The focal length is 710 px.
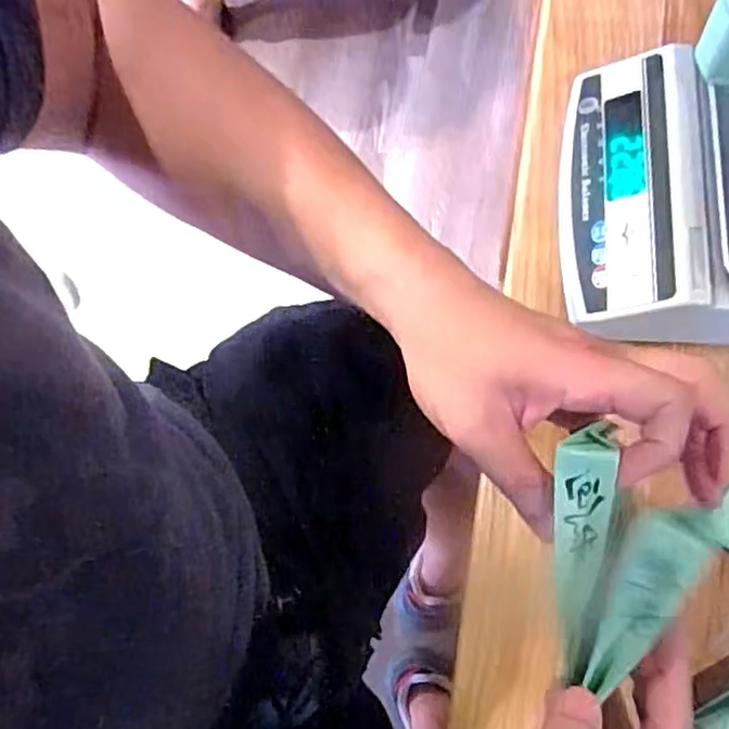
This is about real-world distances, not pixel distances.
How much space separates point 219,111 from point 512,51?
4.055 feet

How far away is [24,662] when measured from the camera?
0.264 m

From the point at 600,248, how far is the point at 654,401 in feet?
0.691

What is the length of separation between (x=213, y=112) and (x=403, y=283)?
0.120 meters

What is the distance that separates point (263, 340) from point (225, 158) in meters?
0.281

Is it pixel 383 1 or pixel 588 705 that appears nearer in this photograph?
pixel 588 705

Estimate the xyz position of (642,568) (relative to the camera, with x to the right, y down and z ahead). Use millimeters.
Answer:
(109, 80, 260)

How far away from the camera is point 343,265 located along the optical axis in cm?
33.8

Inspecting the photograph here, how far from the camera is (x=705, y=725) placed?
349 mm

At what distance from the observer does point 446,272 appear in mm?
327

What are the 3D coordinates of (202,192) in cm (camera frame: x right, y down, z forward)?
(-7.9, -8.3, 38.2)

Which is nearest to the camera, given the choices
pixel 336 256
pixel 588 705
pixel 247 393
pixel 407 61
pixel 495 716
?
pixel 588 705

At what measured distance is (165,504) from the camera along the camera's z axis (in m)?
0.357

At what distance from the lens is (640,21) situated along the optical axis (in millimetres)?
560

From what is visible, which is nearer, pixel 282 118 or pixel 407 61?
pixel 282 118

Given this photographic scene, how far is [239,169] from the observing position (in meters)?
0.358

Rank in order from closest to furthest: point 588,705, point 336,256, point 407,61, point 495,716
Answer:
point 588,705, point 336,256, point 495,716, point 407,61

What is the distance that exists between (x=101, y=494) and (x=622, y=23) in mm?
506

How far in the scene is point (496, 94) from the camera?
4.793 ft

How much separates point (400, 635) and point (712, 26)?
2.824 feet

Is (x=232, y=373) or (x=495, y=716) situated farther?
(x=232, y=373)

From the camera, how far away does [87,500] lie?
0.300 metres

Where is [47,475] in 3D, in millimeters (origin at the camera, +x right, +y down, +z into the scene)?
(-119, 44, 281)
